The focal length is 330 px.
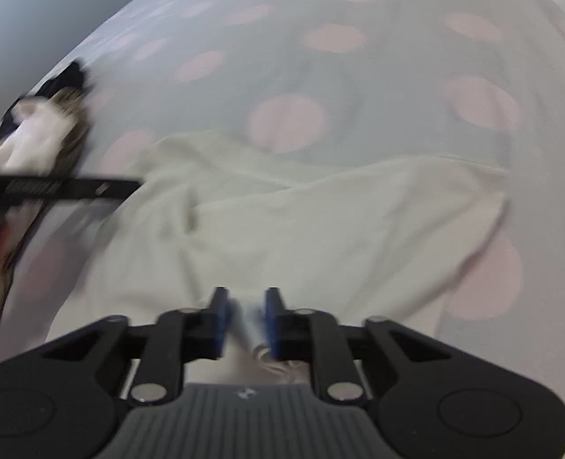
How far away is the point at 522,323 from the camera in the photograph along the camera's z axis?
14.5 cm

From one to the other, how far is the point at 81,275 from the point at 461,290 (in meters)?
0.278

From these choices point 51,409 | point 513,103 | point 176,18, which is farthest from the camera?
point 176,18

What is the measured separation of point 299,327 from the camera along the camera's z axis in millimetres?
98

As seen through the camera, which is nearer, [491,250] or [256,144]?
[491,250]

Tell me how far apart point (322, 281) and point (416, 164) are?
8.7 centimetres

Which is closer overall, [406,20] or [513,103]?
[513,103]

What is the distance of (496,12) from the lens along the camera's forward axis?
29.3 centimetres

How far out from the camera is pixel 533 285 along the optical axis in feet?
0.502

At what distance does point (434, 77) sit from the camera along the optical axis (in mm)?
258

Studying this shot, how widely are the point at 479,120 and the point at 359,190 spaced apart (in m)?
0.129

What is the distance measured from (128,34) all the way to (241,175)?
60.0cm

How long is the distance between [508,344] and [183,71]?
43.6 centimetres

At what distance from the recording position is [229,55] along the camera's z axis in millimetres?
369

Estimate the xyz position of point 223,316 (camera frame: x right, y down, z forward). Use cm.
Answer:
(-1.8, 2.8, 10.4)

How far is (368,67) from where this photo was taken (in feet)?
0.941

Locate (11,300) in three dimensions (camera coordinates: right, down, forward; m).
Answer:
(-0.278, 0.079, 0.258)

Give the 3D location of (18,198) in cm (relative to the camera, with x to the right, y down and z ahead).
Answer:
(-17.0, -1.9, 16.7)

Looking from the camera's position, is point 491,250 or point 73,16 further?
point 73,16

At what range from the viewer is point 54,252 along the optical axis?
10.63 inches

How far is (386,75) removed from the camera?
27.5 cm

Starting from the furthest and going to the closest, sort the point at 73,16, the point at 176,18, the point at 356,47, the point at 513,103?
the point at 73,16
the point at 176,18
the point at 356,47
the point at 513,103

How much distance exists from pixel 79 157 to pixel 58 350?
14.13 inches
